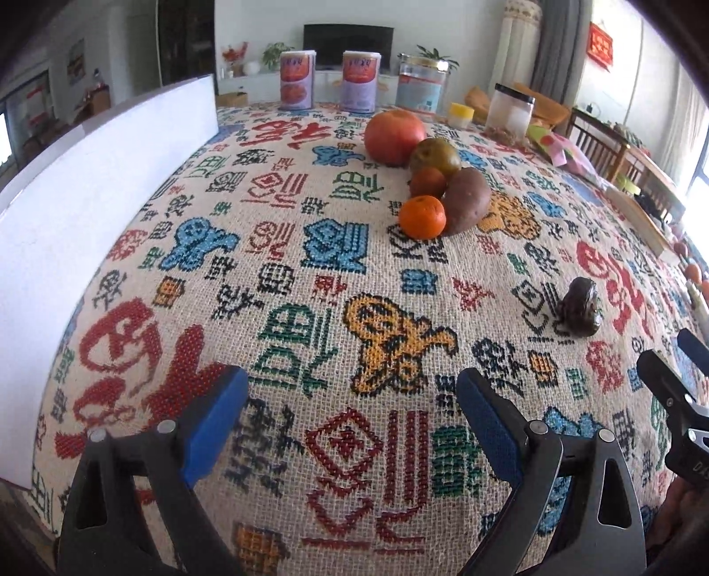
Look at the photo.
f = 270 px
<question>Along the viewing direction, how far away is the surface at (290, 420) (cm)? Format: JSON</question>
<answer>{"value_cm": 10.5}</answer>
<question>How far would I have to move to get from the surface at (534, 384) to the surface at (414, 284) in a straight line (cm)? Format: JSON</question>
<answer>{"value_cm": 9.2}</answer>
<question>Can you tell how far the surface at (414, 284) is from the camera (cm)? Format: JSON</question>
<answer>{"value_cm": 15.8}</answer>
<question>Tell me the distance between the camera and the surface at (359, 216). Give it in cm. Format: JSON</question>
<answer>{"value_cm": 19.7}</answer>
<question>I'd like to know which is nearer the camera: the surface at (421, 301) or the surface at (226, 203). Format: JSON</question>
<answer>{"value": "surface at (421, 301)"}</answer>
<question>I'd like the distance from the camera to the surface at (534, 384). Give it in cm. Format: JSON</question>
<answer>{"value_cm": 11.8}</answer>
<question>I want to know how far the surface at (290, 420) is from the surface at (226, 203). Give it in cm. Format: JSON</question>
<answer>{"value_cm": 17.8}</answer>
<question>How far away does the surface at (501, 211) sit from the point where this was shot (cm)? Format: JSON</question>
<answer>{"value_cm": 22.2}</answer>
